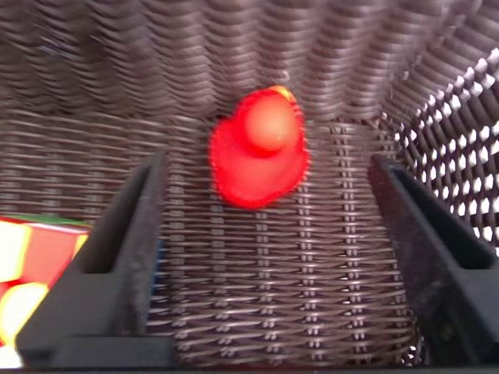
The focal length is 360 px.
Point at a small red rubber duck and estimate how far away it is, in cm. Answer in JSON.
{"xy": [258, 151], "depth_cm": 15.7}
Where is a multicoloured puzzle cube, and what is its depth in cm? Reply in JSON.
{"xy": [13, 250], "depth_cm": 11.7}
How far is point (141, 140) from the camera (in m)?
0.190
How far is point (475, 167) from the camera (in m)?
0.157
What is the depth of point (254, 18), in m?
0.133
